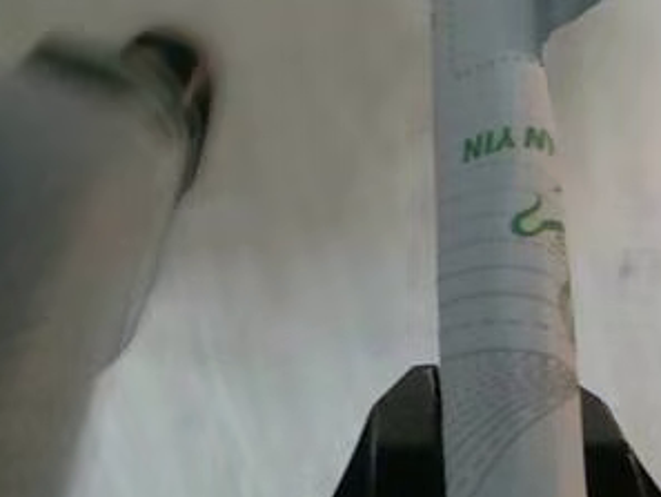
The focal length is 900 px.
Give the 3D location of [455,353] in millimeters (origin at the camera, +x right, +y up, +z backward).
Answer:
(12, -10, -84)

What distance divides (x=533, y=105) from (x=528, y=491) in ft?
0.153

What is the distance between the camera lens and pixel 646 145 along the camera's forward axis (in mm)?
604

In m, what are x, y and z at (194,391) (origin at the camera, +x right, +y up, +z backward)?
(-0.095, -0.101, -0.645)

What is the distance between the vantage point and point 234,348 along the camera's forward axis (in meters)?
0.633

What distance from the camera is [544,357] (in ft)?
0.265

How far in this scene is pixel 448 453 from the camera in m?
0.079

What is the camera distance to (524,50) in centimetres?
10.7

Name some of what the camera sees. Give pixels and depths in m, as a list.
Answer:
- wrapper (501,259): 0.087 m

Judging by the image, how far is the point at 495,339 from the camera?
0.270ft

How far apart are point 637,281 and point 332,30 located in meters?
0.279

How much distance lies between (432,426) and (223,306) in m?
0.545

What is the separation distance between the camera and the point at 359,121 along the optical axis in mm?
589

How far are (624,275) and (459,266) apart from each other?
57.6cm

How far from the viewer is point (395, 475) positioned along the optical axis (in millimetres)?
81
